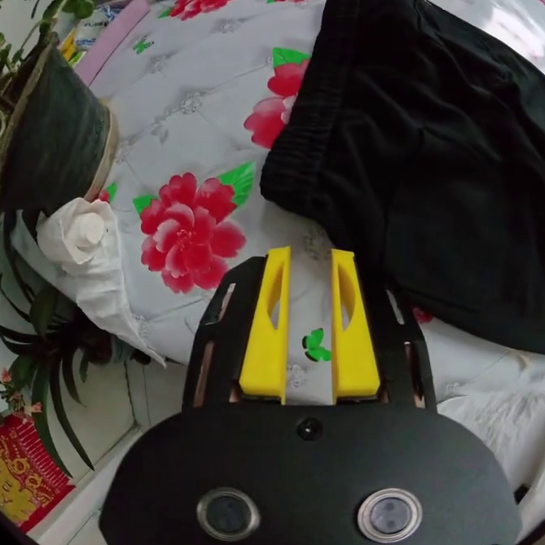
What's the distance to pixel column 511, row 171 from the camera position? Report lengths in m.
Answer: The depth is 0.124 m.
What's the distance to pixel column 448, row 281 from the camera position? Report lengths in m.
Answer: The depth is 0.149 m.
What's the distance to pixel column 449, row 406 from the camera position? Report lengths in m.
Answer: The depth is 0.172 m.
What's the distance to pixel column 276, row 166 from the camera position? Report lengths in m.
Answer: The depth is 0.169 m.
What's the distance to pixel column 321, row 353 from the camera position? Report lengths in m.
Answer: The depth is 0.192 m.
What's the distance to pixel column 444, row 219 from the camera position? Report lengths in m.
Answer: The depth is 0.145 m.
